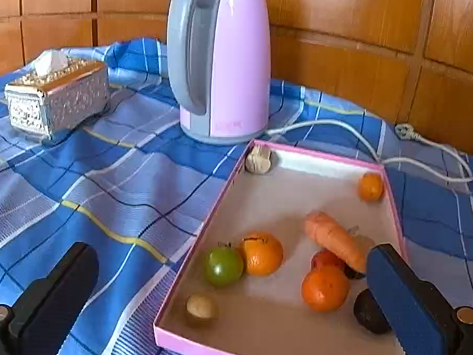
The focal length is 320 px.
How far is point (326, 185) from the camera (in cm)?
40.1
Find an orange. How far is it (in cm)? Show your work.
Position in the image: (262, 253)
Edges: (244, 258), (283, 250)
Size in pixels = sqrt((283 - 244)**2 + (258 - 250)**2) = 40 px
Actual size ~ 3.4 cm
Depth = focal length * actual size / size in pixels = 320 * 3.4 / 40 = 27.2 cm
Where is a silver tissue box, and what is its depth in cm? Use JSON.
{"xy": [57, 99], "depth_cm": 44.2}
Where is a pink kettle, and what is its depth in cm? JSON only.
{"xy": [221, 57], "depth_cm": 41.8}
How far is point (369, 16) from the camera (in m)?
0.52
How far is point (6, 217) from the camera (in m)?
0.29
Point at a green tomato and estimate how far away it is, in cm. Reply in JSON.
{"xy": [222, 265], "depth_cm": 24.6}
